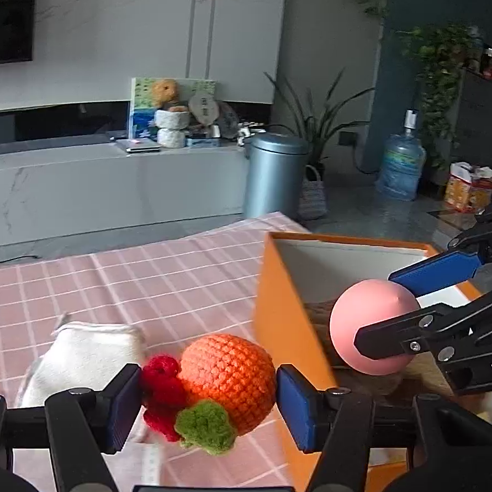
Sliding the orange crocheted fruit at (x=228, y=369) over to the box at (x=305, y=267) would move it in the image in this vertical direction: up.
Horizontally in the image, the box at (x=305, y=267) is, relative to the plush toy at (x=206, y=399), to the right.
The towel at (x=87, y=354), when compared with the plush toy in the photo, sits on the left.
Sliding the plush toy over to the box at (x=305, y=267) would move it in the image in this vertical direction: up.
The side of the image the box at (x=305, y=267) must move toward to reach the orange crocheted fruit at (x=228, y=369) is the left.
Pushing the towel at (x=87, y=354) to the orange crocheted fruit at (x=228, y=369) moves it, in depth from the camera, closer
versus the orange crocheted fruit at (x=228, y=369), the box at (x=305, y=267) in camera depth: farther
